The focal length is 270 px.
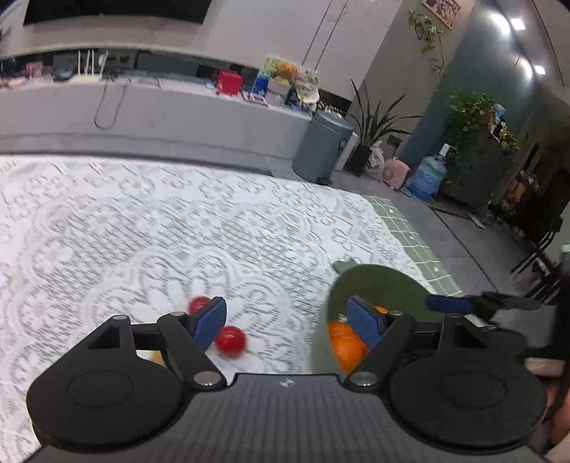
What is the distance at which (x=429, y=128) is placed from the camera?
209.0cm

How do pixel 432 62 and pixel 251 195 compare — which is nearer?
pixel 251 195

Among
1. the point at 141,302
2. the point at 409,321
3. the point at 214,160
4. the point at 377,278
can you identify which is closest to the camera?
the point at 409,321

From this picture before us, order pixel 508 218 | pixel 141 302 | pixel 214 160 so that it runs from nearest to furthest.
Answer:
pixel 141 302
pixel 214 160
pixel 508 218

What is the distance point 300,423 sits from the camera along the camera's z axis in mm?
45

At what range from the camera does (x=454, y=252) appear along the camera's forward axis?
1677mm

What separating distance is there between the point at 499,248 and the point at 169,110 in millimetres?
3491

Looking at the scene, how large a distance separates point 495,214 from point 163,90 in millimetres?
4581

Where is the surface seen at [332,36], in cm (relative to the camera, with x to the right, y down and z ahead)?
(30.5, -132.4, 135.8)

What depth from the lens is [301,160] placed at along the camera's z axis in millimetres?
1557

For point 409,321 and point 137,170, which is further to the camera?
point 137,170

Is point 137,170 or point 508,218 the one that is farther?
point 508,218

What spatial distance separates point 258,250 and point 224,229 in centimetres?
5.9

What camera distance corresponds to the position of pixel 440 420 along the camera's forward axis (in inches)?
1.55

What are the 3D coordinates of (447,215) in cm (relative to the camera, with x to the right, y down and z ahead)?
(158.6, -22.6, 226.9)

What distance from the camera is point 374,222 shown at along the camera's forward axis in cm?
56.5

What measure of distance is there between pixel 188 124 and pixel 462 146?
238.2cm

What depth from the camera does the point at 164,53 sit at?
3.908ft

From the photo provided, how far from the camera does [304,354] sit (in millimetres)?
271

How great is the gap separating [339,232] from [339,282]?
22.7 cm

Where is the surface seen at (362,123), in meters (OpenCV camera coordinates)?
(0.563, -0.859, 1.796)

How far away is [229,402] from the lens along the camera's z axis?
5.0 cm

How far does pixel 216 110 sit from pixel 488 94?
9.082ft
